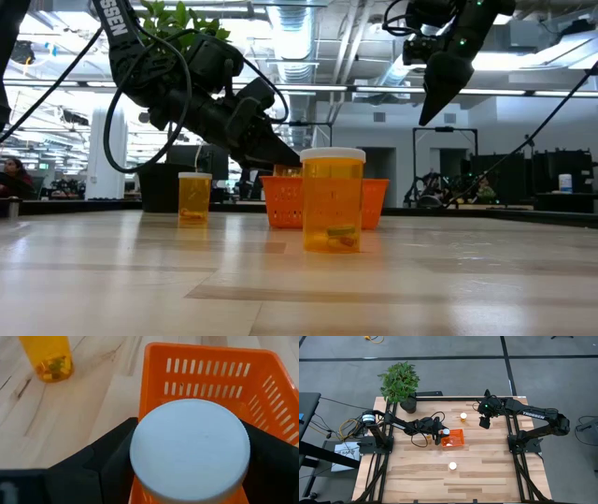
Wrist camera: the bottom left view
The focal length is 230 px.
Query: Give the straight-line distance between the white-capped pill bottle at 190,453 and the tool tip. (Unit: cm) Number only.
Result: 2.9
